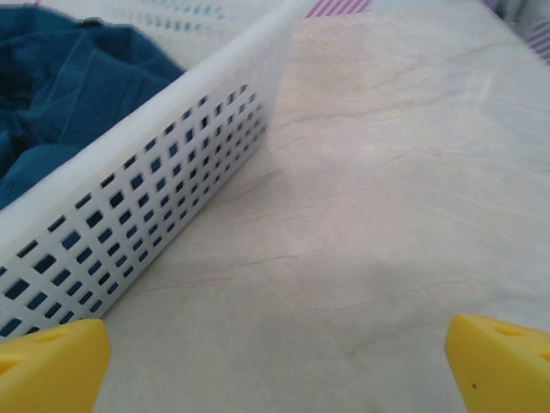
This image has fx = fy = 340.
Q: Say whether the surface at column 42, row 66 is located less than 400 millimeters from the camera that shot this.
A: Yep
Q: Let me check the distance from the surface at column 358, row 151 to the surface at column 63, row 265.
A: Just about 192 millimeters.
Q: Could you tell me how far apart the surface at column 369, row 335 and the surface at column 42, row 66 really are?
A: roughly 258 millimeters
